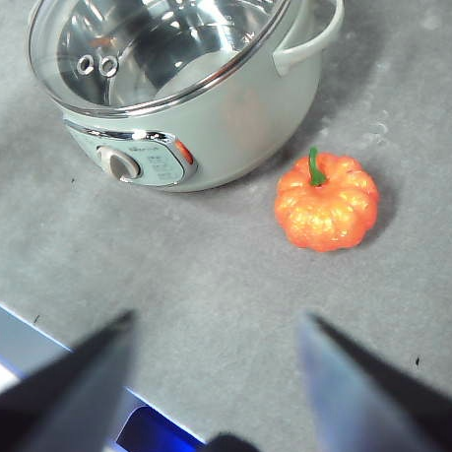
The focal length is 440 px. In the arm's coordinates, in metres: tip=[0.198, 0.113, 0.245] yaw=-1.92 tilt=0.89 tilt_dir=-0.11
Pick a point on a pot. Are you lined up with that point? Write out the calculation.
Pot: at (177, 93)
Spot straight below the gripper: (301, 411)
Gap right in the picture ≈ -0.057 m
Gap up in the picture ≈ 0.195 m
Picture right, in the arm's axes = (cos(yaw), sin(yaw)) = (cos(-1.92), sin(-1.92)) = (-0.342, -0.940)
Picture up, in the arm's axes = (-sin(yaw), cos(yaw)) = (0.940, -0.342)
Move = gap right × picture right + gap up × picture up = -0.057 × (-0.342, -0.940) + 0.195 × (0.940, -0.342) = (0.203, -0.013) m
Goal = tip + move = (0.198, 0.113) + (0.203, -0.013) = (0.401, 0.100) m
Length of the move = √(0.203² + (-0.013)²) = 0.203 m
Lined up (within 0.02 m)? 0.203 ≥ 0.02, so no
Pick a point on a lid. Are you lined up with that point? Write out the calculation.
Lid: at (105, 56)
Spot straight below the gripper: (301, 411)
Gap right in the picture ≈ -0.171 m
Gap up in the picture ≈ 0.344 m
Picture right, in the arm's axes = (cos(yaw), sin(yaw)) = (cos(-1.92), sin(-1.92)) = (-0.342, -0.940)
Picture up, in the arm's axes = (-sin(yaw), cos(yaw)) = (0.940, -0.342)
Move = gap right × picture right + gap up × picture up = -0.171 × (-0.342, -0.940) + 0.344 × (0.940, -0.342) = (0.382, 0.043) m
Goal = tip + move = (0.198, 0.113) + (0.382, 0.043) = (0.580, 0.156) m
Length of the move = √(0.382² + 0.043²) = 0.384 m
Lined up (within 0.02 m)? 0.384 ≥ 0.02, so no
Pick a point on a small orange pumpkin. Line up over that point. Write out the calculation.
Small orange pumpkin: at (326, 202)
Spot straight below the gripper: (301, 411)
Gap right in the picture ≈ 0.036 m
Gap up in the picture ≈ 0.142 m
Picture right, in the arm's axes = (cos(yaw), sin(yaw)) = (cos(-1.92), sin(-1.92)) = (-0.342, -0.940)
Picture up, in the arm's axes = (-sin(yaw), cos(yaw)) = (0.940, -0.342)
Move = gap right × picture right + gap up × picture up = 0.036 × (-0.342, -0.940) + 0.142 × (0.940, -0.342) = (0.121, -0.082) m
Goal = tip + move = (0.198, 0.113) + (0.121, -0.082) = (0.319, 0.031) m
Length of the move = √(0.121² + (-0.082)²) = 0.146 m
Lined up before the move (within 0.02 m)? 0.146 ≥ 0.02, so no
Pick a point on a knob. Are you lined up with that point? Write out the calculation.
Knob: at (116, 162)
Spot straight below the gripper: (301, 411)
Gap right in the picture ≈ -0.131 m
Gap up in the picture ≈ 0.187 m
Picture right, in the arm's axes = (cos(yaw), sin(yaw)) = (cos(-1.92), sin(-1.92)) = (-0.342, -0.940)
Picture up, in the arm's axes = (-sin(yaw), cos(yaw)) = (0.940, -0.342)
Move = gap right × picture right + gap up × picture up = -0.131 × (-0.342, -0.940) + 0.187 × (0.940, -0.342) = (0.221, 0.059) m
Goal = tip + move = (0.198, 0.113) + (0.221, 0.059) = (0.419, 0.172) m
Length of the move = √(0.221² + 0.059²) = 0.229 m
Lined up (within 0.02 m)? 0.229 ≥ 0.02, so no
